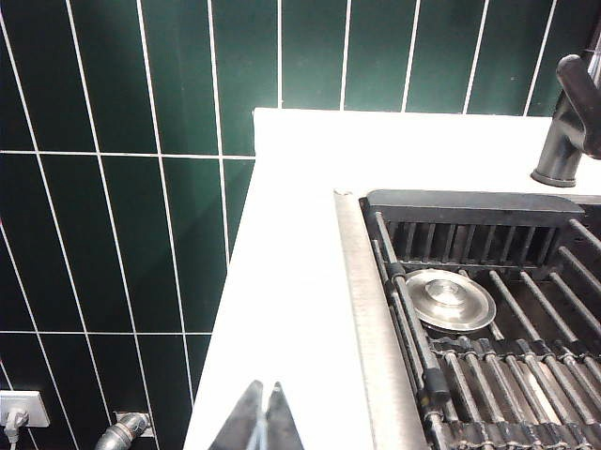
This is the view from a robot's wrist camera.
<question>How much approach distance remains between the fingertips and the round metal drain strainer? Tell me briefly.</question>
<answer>About 9.2 inches, forward only.</answer>
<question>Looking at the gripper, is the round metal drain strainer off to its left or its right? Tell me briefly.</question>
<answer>Right, I think.</answer>
